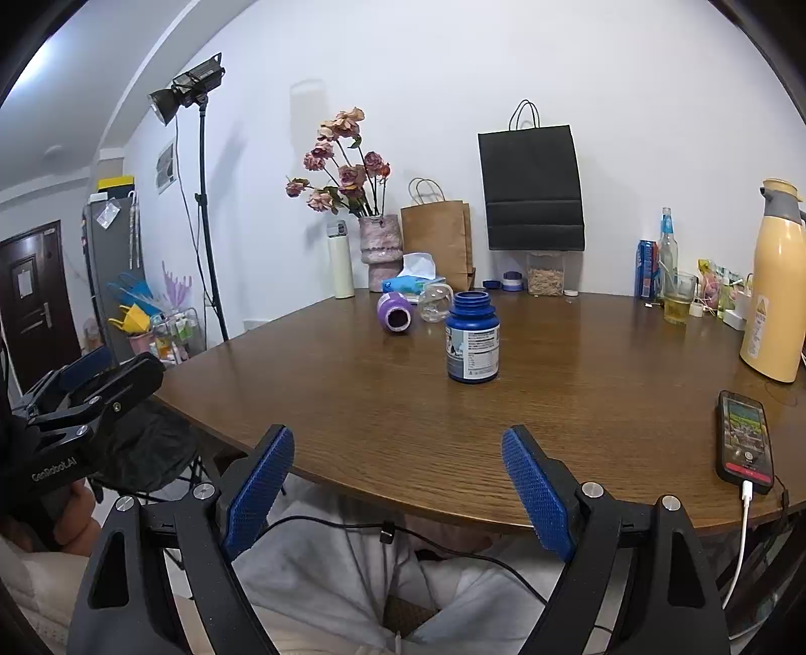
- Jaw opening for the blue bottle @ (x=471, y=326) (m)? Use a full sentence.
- The blue bottle @ (x=471, y=326) is roughly 0.059 meters across.
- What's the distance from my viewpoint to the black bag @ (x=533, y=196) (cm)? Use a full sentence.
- From the viewpoint of this photo, the black bag @ (x=533, y=196) is 63.6 centimeters away.
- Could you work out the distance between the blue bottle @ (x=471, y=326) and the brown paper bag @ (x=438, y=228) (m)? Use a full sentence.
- A straight line from the blue bottle @ (x=471, y=326) to the brown paper bag @ (x=438, y=228) would be 0.597 meters long.
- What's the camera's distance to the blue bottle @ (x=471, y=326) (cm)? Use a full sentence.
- The camera is separated from the blue bottle @ (x=471, y=326) by 32.4 centimeters.
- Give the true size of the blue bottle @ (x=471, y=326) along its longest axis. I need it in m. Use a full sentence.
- The physical length of the blue bottle @ (x=471, y=326) comes to roughly 0.103 meters.
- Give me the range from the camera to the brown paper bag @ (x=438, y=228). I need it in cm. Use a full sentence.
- Along the camera's viewing axis, the brown paper bag @ (x=438, y=228) is 83.7 centimeters out.
